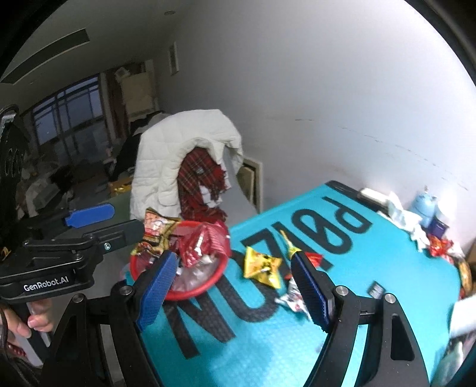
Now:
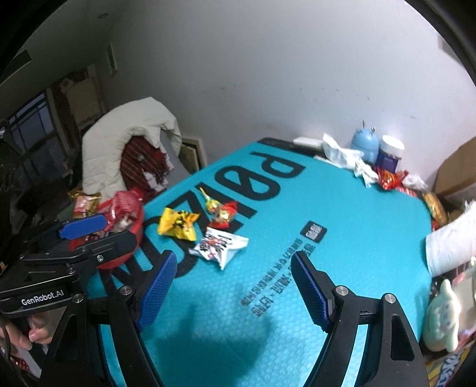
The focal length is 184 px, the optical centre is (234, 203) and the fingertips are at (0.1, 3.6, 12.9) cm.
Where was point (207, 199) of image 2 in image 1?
[289, 245]
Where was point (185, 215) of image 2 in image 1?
[271, 261]
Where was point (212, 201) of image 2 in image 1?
[295, 249]
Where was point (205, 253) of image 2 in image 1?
[291, 304]
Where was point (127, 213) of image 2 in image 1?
[215, 252]
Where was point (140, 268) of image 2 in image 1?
[215, 306]
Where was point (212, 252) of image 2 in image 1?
[299, 305]
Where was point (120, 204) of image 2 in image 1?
[210, 241]
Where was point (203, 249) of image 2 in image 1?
[290, 300]
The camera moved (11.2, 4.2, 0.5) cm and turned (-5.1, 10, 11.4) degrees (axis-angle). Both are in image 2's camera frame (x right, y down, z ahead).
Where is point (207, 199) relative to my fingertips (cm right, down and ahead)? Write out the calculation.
Match in image 1: (289, 245)
Lens distortion: too large to triangulate
Depth ≈ 36.2 cm
Right of the camera = (x − centre x) × depth ÷ focal length = (207 − 234) × 36.2 ÷ 184 = -5.3 cm
Down from the camera = (y − centre y) × depth ÷ focal length = (199 − 203) × 36.2 ÷ 184 = -0.8 cm
Offset = (right, down, depth) − fingertips = (-5.3, -0.8, 36.2) − (0.1, 3.6, 12.9) = (-5.4, -4.4, 23.3) cm
Between the fingers? no
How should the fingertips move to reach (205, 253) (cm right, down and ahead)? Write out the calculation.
Match in image 1: (291, 304)
Lens distortion: too large to triangulate
Depth ≈ 25.7 cm
Right of the camera ≈ -4.2 cm
Down from the camera ≈ 7.2 cm
Offset = (right, down, depth) − fingertips = (-4.2, 7.2, 25.7) − (0.1, 3.6, 12.9) = (-4.3, 3.6, 12.8) cm
Between the fingers? no
